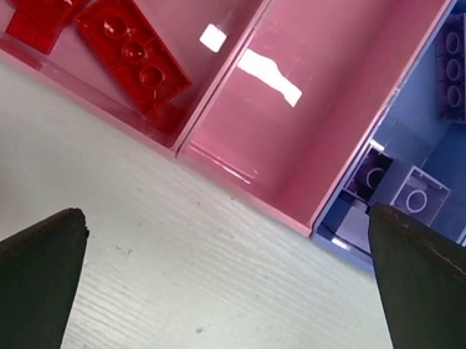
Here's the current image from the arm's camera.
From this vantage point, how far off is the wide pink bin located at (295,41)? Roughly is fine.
~0.29 m
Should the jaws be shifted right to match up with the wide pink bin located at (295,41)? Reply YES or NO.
YES
